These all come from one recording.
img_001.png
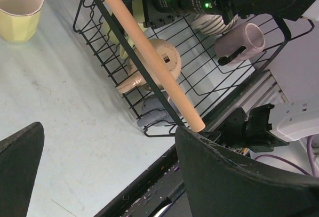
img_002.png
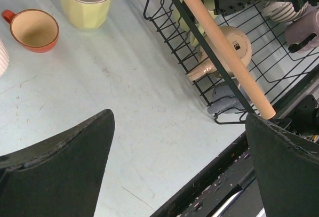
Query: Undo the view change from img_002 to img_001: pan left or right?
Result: Left.
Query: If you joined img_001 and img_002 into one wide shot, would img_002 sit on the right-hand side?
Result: No.
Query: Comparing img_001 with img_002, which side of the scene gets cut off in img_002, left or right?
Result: Right.
